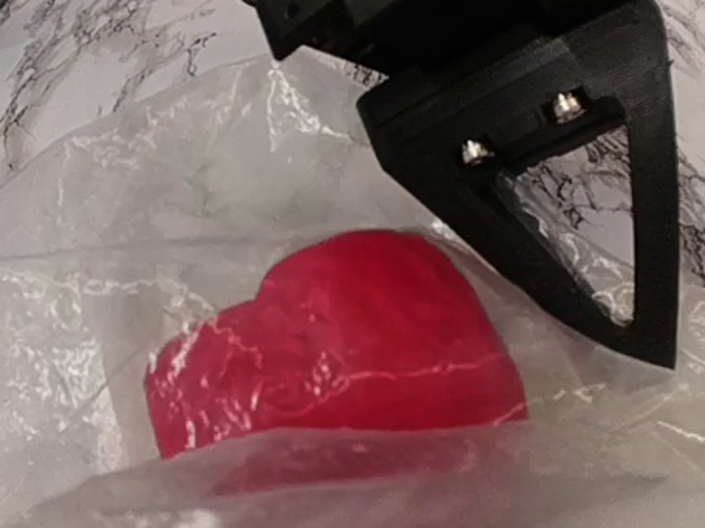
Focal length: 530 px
If I'm looking through this camera, how far away is point (137,112) in mm? Roughly is fine. Tell me briefly. Maybe 242 mm.
How far into the scene is point (304,90), counting from the camera in mm? Roughly is fine. Tell me briefly. Depth: 237 mm.
Point (127,310) is how far from the camera in mm? Roughly is fine. Tell me briefly. That's 172 mm.
